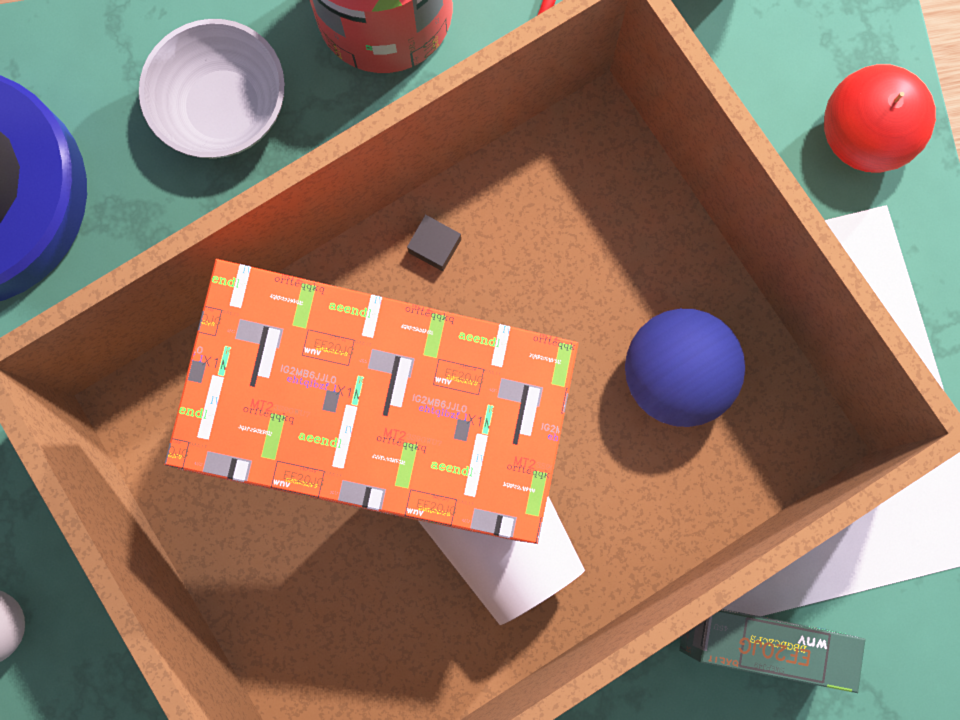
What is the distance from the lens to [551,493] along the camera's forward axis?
684 millimetres

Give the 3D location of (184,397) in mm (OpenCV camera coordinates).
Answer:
(-135, 17, 535)

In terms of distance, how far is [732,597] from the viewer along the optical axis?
0.560 meters

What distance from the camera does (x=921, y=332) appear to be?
2.299 feet

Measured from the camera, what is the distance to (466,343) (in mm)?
555

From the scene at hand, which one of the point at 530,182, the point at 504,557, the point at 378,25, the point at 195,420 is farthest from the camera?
the point at 530,182

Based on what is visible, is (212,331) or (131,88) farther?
(131,88)

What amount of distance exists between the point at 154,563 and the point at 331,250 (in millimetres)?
209

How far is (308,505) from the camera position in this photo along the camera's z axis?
0.684 meters

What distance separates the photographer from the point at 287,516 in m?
0.683

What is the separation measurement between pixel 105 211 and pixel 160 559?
8.52 inches

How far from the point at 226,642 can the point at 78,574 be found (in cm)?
9.6

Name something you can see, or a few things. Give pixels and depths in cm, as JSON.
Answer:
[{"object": "bowl", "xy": [211, 88], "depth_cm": 72.4}, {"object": "box", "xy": [777, 649], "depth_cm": 60.5}]

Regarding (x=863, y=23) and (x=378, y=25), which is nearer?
(x=378, y=25)

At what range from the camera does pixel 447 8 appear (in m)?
0.701

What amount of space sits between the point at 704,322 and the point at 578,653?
19.2 cm

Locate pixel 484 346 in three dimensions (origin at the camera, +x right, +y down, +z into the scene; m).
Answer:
(0.002, -0.006, 0.556)

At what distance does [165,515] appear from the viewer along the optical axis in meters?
0.683
